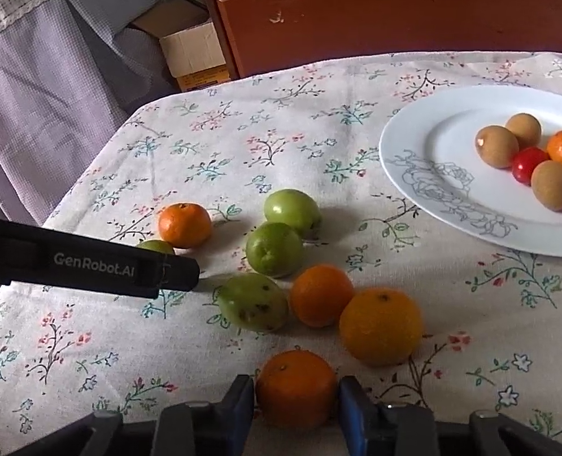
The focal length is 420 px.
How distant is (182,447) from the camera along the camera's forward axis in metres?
0.07

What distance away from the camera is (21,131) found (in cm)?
57.4

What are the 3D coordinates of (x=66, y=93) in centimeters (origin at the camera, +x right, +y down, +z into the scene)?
(-32.4, -21.4, 56.0)

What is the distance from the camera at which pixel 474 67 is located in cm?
38.1

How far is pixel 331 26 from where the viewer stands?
408 millimetres

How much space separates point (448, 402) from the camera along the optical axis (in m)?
0.15

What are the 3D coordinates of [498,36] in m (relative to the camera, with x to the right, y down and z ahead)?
(0.223, -0.210, 0.368)

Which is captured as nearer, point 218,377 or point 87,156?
point 218,377

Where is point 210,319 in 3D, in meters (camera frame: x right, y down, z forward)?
(-0.037, 0.048, 0.215)

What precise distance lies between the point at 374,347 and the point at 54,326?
20.3cm

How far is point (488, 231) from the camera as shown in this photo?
0.20 meters

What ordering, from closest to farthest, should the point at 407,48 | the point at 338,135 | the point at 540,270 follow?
the point at 540,270 → the point at 338,135 → the point at 407,48

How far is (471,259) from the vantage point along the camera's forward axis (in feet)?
0.66

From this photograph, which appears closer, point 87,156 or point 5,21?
point 5,21

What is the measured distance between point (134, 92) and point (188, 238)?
1.490ft

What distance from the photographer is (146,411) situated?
0.18 m

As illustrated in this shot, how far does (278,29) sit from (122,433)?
0.43 meters

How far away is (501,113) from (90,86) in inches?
21.00

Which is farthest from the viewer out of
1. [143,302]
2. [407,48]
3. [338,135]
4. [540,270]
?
[407,48]

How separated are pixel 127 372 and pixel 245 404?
0.11 m

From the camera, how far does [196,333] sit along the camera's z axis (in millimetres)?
210

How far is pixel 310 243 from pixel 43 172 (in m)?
0.56
